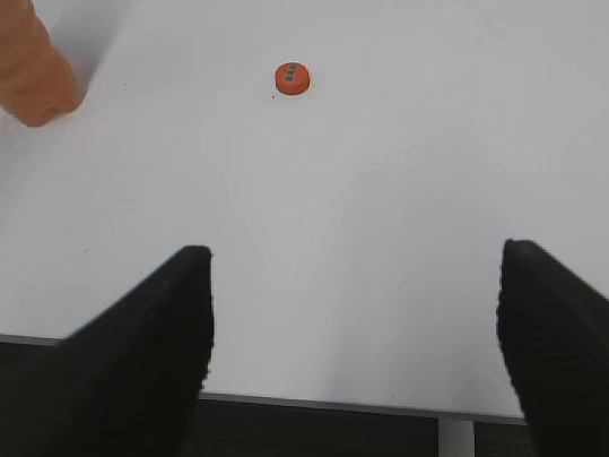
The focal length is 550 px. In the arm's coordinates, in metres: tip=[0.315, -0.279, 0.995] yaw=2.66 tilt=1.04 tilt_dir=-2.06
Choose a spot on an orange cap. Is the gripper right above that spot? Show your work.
Orange cap: at (292, 76)
Where the gripper would land: (347, 455)
Gap right in the picture ≈ -0.048 m
Gap up in the picture ≈ 0.289 m
Picture right, in the arm's axes = (cos(yaw), sin(yaw)) = (cos(2.66), sin(2.66)) = (-0.886, 0.463)
Picture up, in the arm's axes = (-sin(yaw), cos(yaw)) = (-0.463, -0.886)
Move = gap right × picture right + gap up × picture up = -0.048 × (-0.886, 0.463) + 0.289 × (-0.463, -0.886) = (-0.091, -0.278) m
Goal = tip + move = (0.315, -0.279) + (-0.091, -0.278) = (0.224, -0.557) m
Length of the move = √((-0.091)² + (-0.278)²) = 0.293 m
Lined up (within 0.02 m)? 0.293 ≥ 0.02, so no
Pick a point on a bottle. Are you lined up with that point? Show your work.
Bottle: at (36, 76)
Where the gripper would land: (347, 455)
Gap right in the picture ≈ -0.234 m
Gap up in the picture ≈ 0.254 m
Picture right, in the arm's axes = (cos(yaw), sin(yaw)) = (cos(2.66), sin(2.66)) = (-0.886, 0.463)
Picture up, in the arm's axes = (-sin(yaw), cos(yaw)) = (-0.463, -0.886)
Move = gap right × picture right + gap up × picture up = -0.234 × (-0.886, 0.463) + 0.254 × (-0.463, -0.886) = (0.090, -0.333) m
Goal = tip + move = (0.315, -0.279) + (0.090, -0.333) = (0.405, -0.612) m
Length of the move = √(0.090² + (-0.333)²) = 0.345 m
Lined up (within 0.02 m)? 0.345 ≥ 0.02, so no
